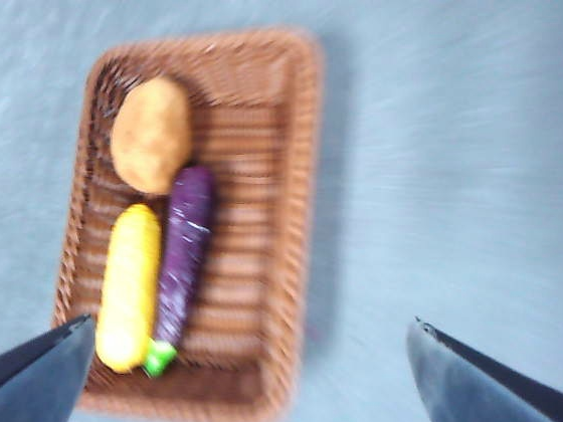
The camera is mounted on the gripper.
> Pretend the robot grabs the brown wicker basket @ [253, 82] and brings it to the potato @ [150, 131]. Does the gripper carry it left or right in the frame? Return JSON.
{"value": "left"}
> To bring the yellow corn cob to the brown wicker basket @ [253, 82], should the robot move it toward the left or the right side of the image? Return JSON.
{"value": "right"}
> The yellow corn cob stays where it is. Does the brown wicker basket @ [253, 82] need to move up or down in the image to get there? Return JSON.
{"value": "down"}
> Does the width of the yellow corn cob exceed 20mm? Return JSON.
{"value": true}
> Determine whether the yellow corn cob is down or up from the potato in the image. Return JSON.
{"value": "down"}
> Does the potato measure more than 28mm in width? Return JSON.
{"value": true}
